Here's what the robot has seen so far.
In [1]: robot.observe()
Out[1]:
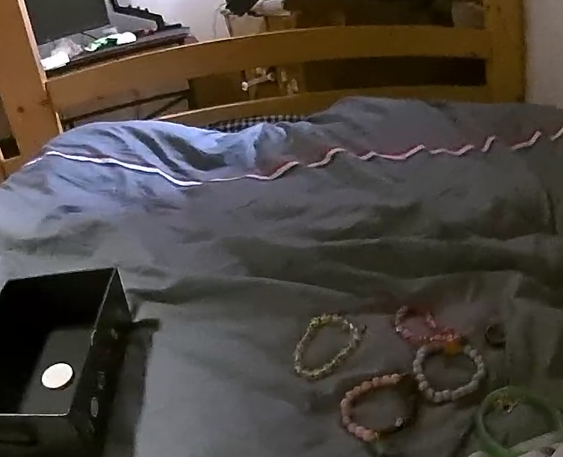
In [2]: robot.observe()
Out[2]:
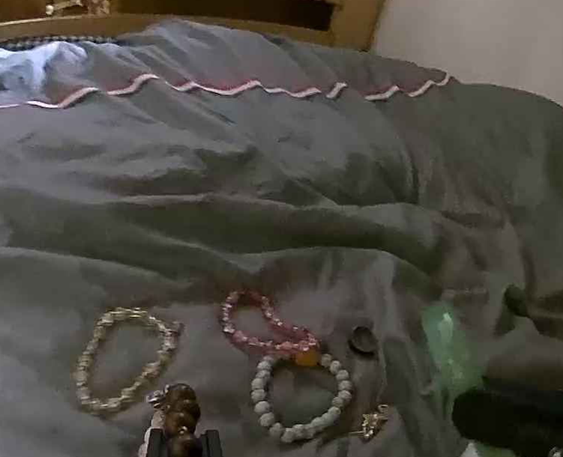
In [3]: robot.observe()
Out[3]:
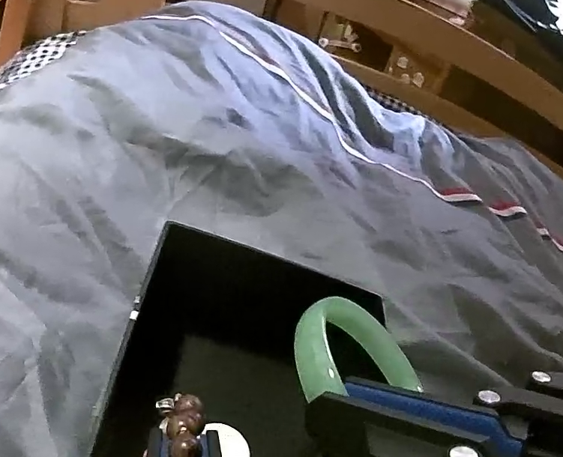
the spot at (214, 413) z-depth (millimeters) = 218
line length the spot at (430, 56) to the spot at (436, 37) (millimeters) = 233
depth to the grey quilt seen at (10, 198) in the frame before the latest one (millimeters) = 286
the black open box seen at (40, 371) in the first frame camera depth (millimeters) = 374
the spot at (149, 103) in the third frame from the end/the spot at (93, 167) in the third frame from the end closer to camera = spot at (93, 167) in the third frame from the end
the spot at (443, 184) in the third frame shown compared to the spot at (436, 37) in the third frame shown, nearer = spot at (443, 184) in the third frame shown
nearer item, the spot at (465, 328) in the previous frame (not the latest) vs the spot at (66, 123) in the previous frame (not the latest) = spot at (465, 328) in the previous frame (not the latest)
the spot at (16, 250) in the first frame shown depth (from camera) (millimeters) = 474
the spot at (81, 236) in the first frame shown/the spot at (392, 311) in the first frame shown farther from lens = spot at (81, 236) in the first frame shown
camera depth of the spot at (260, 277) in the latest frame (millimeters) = 227
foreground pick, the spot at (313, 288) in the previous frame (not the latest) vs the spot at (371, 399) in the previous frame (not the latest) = spot at (371, 399) in the previous frame (not the latest)
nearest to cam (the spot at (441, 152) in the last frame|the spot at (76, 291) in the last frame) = spot at (76, 291) in the last frame
